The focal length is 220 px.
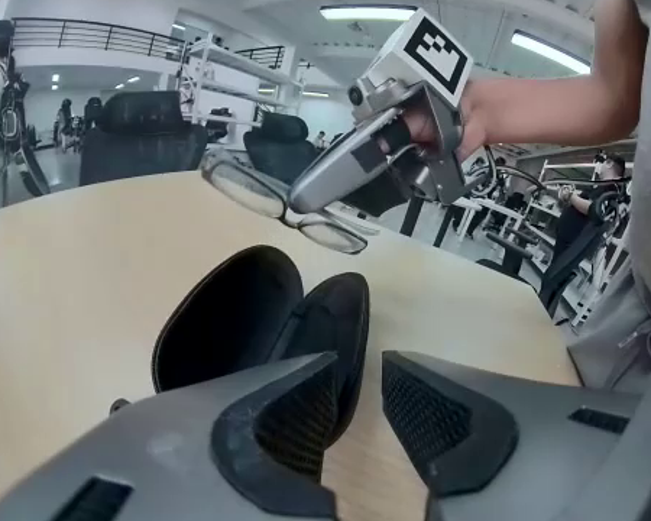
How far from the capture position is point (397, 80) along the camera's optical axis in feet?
0.385

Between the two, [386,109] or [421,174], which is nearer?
[386,109]

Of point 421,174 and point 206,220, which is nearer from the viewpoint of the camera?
point 421,174

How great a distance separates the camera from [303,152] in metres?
1.256

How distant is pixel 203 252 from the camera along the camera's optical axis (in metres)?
0.291

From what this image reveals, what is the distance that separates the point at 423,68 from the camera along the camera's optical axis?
4.09 inches

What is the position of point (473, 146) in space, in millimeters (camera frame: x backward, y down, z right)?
(-148, -98, 126)

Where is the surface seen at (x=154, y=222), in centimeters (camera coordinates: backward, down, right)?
(-32.9, -6.1, -29.5)

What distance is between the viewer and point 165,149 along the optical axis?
2.180ft

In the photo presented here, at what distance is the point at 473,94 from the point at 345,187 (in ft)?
0.464

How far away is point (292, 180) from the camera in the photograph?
3.876 ft

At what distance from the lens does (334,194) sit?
154mm

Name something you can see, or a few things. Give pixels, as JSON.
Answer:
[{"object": "open black glasses case", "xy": [258, 319]}]

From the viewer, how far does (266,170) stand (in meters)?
1.047

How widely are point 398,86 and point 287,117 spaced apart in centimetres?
126.0

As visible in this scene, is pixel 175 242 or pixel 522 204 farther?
pixel 522 204

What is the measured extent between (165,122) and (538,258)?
4.456 metres

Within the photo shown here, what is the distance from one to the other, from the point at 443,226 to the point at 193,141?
2.160m
